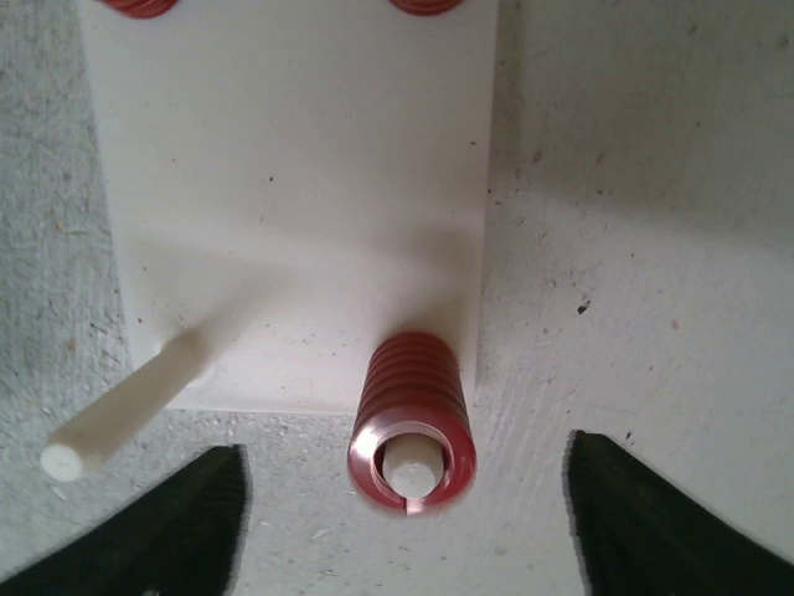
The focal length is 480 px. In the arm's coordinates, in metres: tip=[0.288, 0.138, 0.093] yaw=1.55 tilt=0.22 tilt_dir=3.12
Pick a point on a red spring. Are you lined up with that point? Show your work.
Red spring: at (412, 394)
Spot straight below the gripper: (398, 422)
Gap right in the image ≈ 0.004 m
Gap up in the image ≈ 0.003 m
Image right, in the arm's axes = (cos(yaw), sin(yaw)) = (cos(1.55), sin(1.55)) = (0.021, 1.000)
Image up, in the arm's axes = (-sin(yaw), cos(yaw)) = (-1.000, 0.021)
Move = gap right × image right + gap up × image up = 0.004 × (0.021, 1.000) + 0.003 × (-1.000, 0.021) = (-0.003, 0.004) m
Target = tip + move = (0.288, 0.138) + (-0.003, 0.004) = (0.285, 0.142) m
Length of the move = √((-0.003)² + 0.004²) = 0.005 m
Lined up (within 0.02 m)? 0.005 < 0.02, so yes
